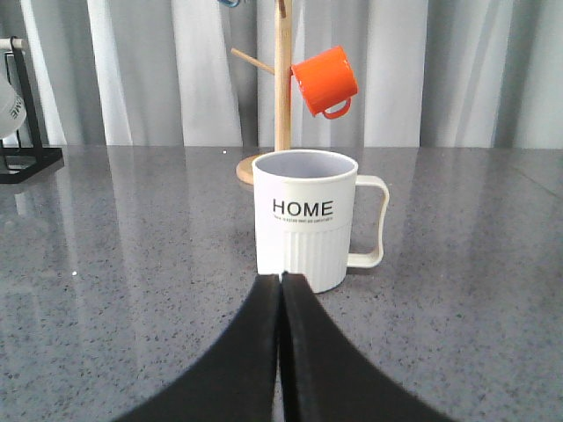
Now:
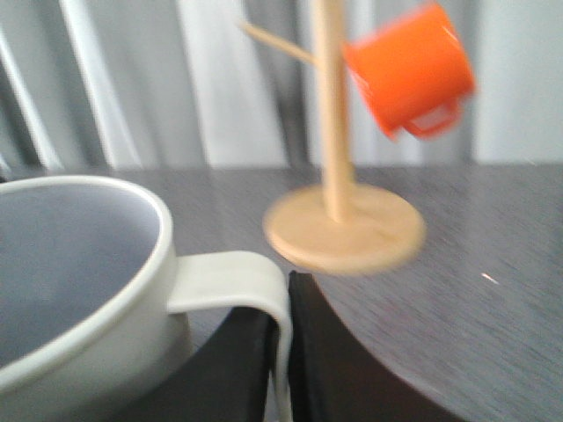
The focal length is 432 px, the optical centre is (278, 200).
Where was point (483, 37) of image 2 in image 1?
[366, 69]
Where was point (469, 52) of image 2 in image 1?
[358, 78]
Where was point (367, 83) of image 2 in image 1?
[303, 86]
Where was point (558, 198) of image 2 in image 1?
[406, 162]
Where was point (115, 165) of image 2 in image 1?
[112, 145]
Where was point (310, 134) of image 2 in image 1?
[260, 126]
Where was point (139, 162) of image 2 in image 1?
[131, 142]
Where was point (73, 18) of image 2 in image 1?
[96, 36]
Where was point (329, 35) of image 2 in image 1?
[282, 59]
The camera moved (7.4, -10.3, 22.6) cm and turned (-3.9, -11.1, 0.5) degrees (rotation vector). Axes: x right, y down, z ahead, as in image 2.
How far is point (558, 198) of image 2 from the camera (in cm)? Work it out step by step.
Match in image 1: (406, 162)
Lens distortion: small
Without the rotation = (406, 162) rotated by (3.9, 11.1, -0.5) degrees = (505, 126)
Parallax in y = 126 - 198 = -72 px
Pixels from centre = 126 - 200 = -74 px
Depth = (focal length × move down - pixels from centre × move ahead) / parallax = (432 × (-10.3) - (-74) × 22.6) / (-72) = (-4449.6 - (-1672.4)) / (-72) = -2777.2 / (-72) = 38.6 cm
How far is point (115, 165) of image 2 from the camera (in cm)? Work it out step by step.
Match in image 1: (112, 145)
Lens distortion: small
Without the rotation = (112, 145) rotated by (3.9, 11.1, -0.5) degrees = (201, 119)
Parallax in x = 201 - 115 = 86 px
Pixels from centre = 201 - 278 = -77 px
Depth = (focal length × move right - pixels from centre × move ahead) / parallax = (432 × 7.4 - (-77) × 22.6) / 86 = (3196.8 - (-1740.2)) / 86 = 4937 / 86 = 57.4 cm
